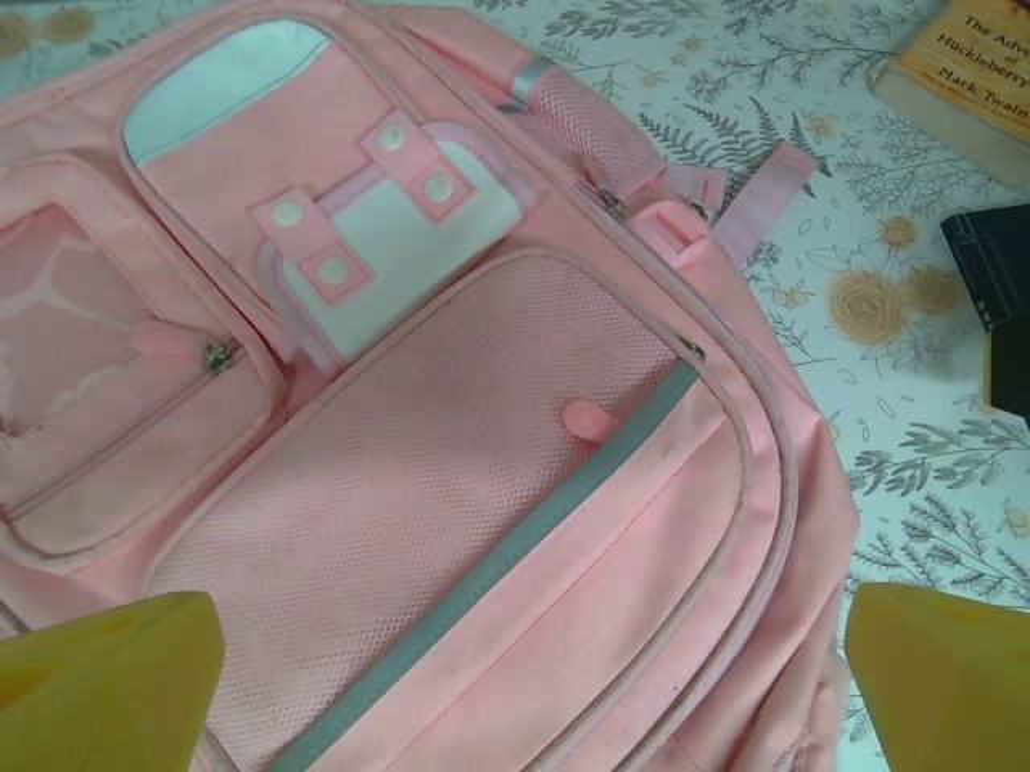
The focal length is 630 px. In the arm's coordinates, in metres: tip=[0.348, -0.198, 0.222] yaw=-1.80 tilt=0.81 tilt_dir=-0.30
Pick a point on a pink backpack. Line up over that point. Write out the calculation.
Pink backpack: at (483, 483)
Spot straight below the gripper: (504, 619)
Error right in the picture ≈ -0.008 m
Error up in the picture ≈ 0.047 m
Picture right, in the arm's axes = (cos(yaw), sin(yaw)) = (cos(-1.80), sin(-1.80)) = (-0.227, -0.974)
Picture up, in the arm's axes = (-sin(yaw), cos(yaw)) = (0.974, -0.227)
Move = error right × picture right + error up × picture up = -0.008 × (-0.227, -0.974) + 0.047 × (0.974, -0.227) = (0.048, -0.003) m
Goal = tip + move = (0.348, -0.198) + (0.048, -0.003) = (0.396, -0.201) m
Distance to move = √(0.048² + (-0.003)²) = 0.048 m
Lined up before the move (within 0.02 m)? 0.048 ≥ 0.02, so no
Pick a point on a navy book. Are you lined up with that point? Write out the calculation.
Navy book: at (998, 266)
Spot straight below the gripper: (504, 619)
Error right in the picture ≈ 0.275 m
Error up in the picture ≈ 0.181 m
Picture right, in the arm's axes = (cos(yaw), sin(yaw)) = (cos(-1.80), sin(-1.80)) = (-0.227, -0.974)
Picture up, in the arm's axes = (-sin(yaw), cos(yaw)) = (0.974, -0.227)
Move = error right × picture right + error up × picture up = 0.275 × (-0.227, -0.974) + 0.181 × (0.974, -0.227) = (0.114, -0.309) m
Goal = tip + move = (0.348, -0.198) + (0.114, -0.309) = (0.462, -0.507) m
Distance to move = √(0.114² + (-0.309)²) = 0.329 m
Lined up (within 0.02 m)? 0.329 ≥ 0.02, so no
